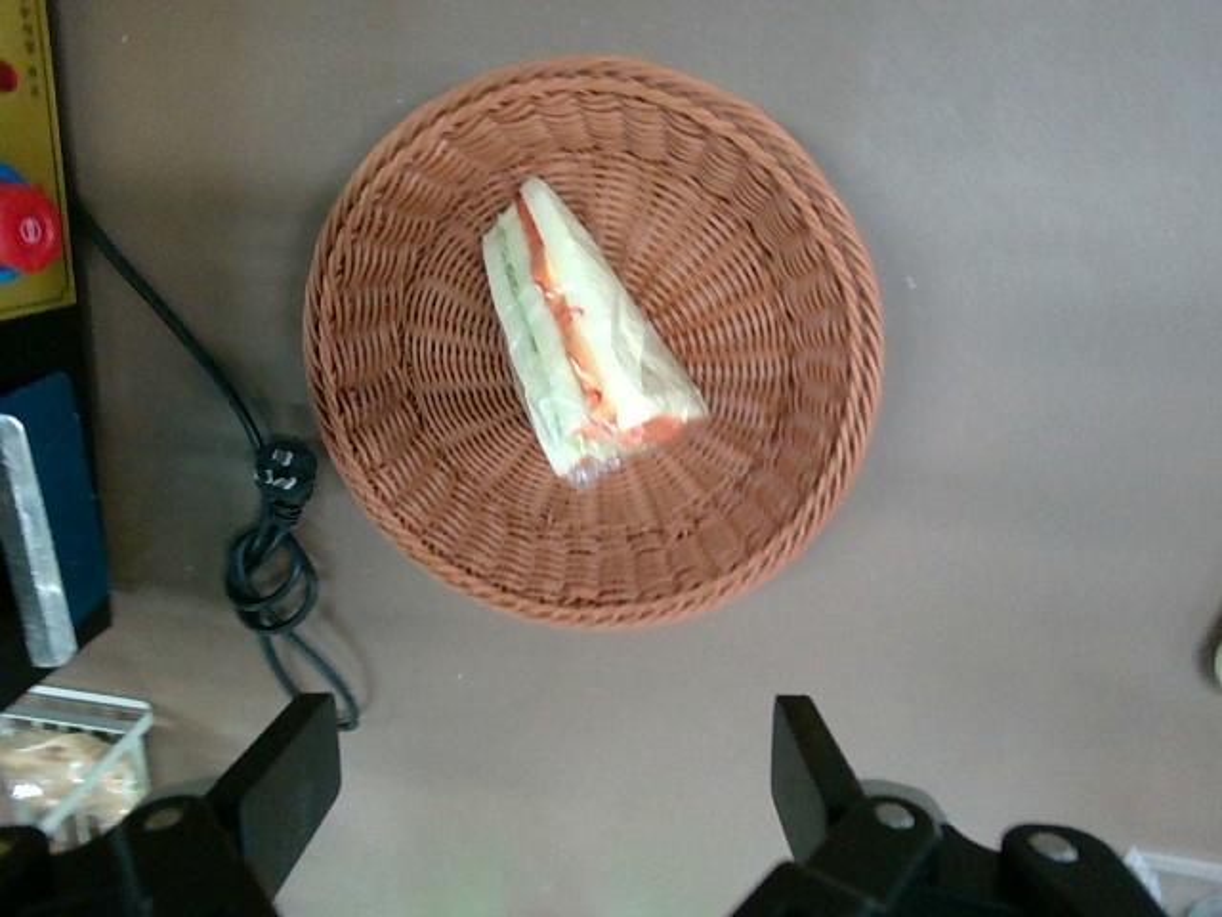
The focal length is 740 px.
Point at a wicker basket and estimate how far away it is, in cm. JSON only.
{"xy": [392, 411], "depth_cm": 42.4}
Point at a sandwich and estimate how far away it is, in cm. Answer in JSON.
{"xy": [583, 335], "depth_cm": 31.9}
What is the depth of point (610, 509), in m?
0.45
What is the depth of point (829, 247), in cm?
33.4
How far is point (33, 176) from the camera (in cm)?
37.5
